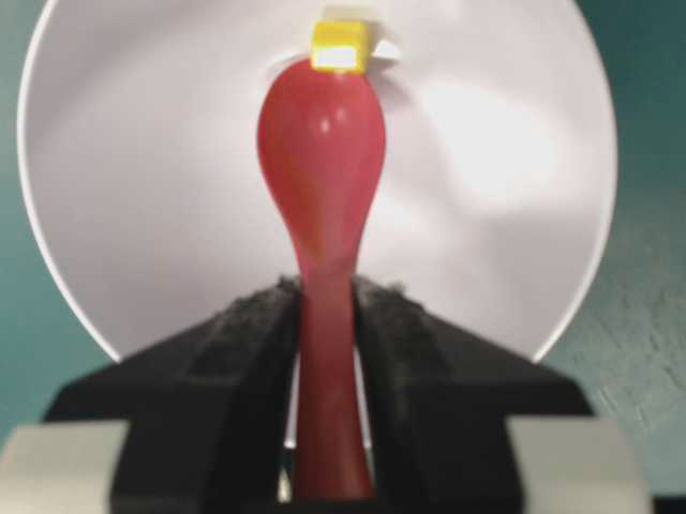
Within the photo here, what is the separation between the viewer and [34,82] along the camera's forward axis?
0.198m

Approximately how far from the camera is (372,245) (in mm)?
254

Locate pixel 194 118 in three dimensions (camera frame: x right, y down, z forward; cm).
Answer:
(-4.9, -5.0, 23.5)

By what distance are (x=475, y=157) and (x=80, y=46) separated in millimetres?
128

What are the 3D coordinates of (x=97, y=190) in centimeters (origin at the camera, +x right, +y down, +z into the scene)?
(-7.6, -2.4, 21.7)

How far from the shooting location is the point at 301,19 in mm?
221

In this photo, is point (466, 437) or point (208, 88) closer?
point (466, 437)

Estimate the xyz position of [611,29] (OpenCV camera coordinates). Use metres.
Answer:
(0.090, -0.078, 0.229)

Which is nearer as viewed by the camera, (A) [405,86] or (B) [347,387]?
(B) [347,387]

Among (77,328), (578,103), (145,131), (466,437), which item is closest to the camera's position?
(466,437)

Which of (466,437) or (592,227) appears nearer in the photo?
(466,437)

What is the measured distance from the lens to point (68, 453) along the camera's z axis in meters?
0.072

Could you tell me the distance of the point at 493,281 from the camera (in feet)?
0.722

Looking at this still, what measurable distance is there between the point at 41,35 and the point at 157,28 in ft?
0.119

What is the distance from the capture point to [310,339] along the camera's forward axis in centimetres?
15.7

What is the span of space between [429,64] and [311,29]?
4.0 cm

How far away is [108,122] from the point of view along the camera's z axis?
21.7 cm

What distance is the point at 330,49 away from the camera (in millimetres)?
194

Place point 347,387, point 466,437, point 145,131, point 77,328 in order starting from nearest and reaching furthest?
point 466,437 < point 347,387 < point 145,131 < point 77,328

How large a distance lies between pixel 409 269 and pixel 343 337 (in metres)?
0.095

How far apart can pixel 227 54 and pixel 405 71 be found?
0.058 m

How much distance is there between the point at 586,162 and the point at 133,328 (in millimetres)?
145

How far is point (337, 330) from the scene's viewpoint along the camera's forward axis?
158 mm
